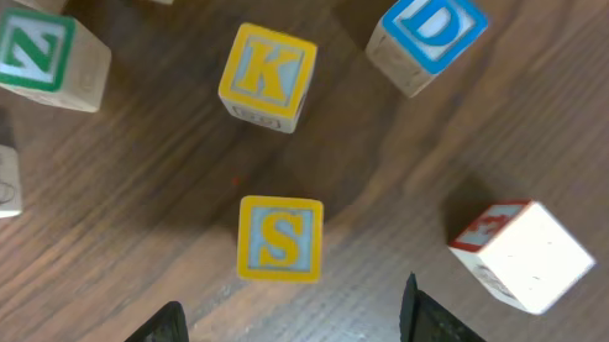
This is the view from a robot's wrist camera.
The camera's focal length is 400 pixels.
What distance separates the spot at pixel (478, 53) from the camera in centimeters? Just the number.
=> 18.5
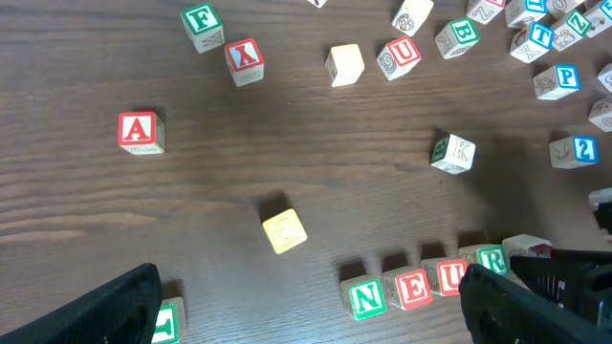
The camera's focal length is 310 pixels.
What distance separates the spot at pixel (47, 70) from the camera in centimeters? Just the number.
=> 29.3
